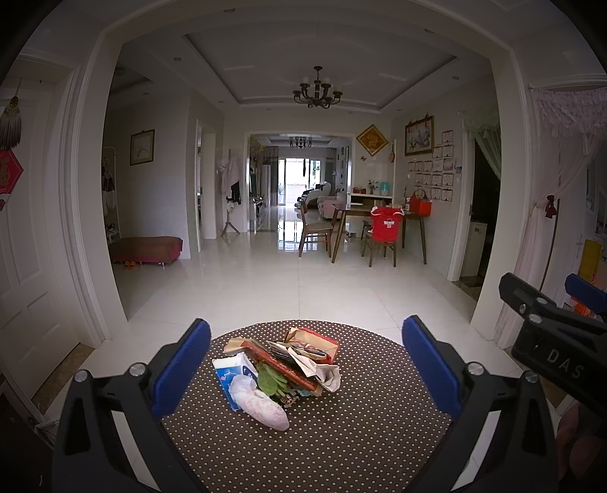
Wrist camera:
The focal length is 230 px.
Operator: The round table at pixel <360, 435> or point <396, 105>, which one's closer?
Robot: The nearer to the camera, of point <396, 105> and the round table at pixel <360, 435>, is the round table at pixel <360, 435>.
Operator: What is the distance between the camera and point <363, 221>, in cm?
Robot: The distance from the camera to point <363, 221> is 434 cm.
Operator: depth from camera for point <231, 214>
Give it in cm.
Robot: Point <231, 214> has a depth from the camera of 462 cm.
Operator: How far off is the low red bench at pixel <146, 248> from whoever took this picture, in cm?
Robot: The camera sees the low red bench at pixel <146, 248> at a depth of 275 cm.
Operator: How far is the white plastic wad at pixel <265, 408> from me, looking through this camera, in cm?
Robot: The white plastic wad at pixel <265, 408> has a depth from the camera of 32 cm.
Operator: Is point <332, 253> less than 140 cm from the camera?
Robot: No
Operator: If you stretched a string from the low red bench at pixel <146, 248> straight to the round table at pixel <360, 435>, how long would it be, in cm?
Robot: distance from the low red bench at pixel <146, 248> to the round table at pixel <360, 435> is roughly 340 cm
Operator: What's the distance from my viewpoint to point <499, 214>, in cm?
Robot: The distance from the camera to point <499, 214> is 140 cm.
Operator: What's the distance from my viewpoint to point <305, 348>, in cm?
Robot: In camera coordinates, point <305, 348> has a depth of 47 cm.
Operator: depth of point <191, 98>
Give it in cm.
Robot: Point <191, 98> lies at roughly 264 cm from the camera.
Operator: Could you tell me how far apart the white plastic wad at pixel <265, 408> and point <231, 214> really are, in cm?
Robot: The straight-line distance between the white plastic wad at pixel <265, 408> and point <231, 214> is 467 cm.
